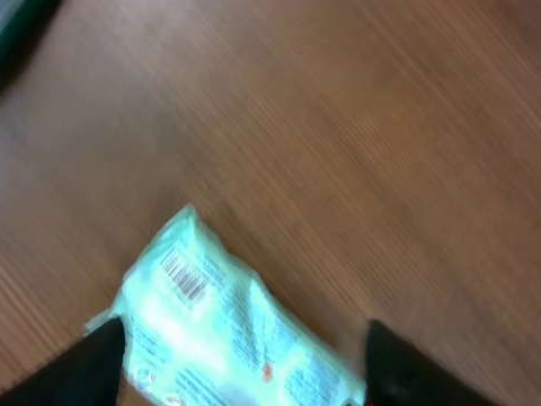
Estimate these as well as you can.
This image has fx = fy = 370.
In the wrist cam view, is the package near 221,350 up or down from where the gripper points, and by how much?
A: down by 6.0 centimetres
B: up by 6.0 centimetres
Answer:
A
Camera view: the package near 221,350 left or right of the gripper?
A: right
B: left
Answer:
B
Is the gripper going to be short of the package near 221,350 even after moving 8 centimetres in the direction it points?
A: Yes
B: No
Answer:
B
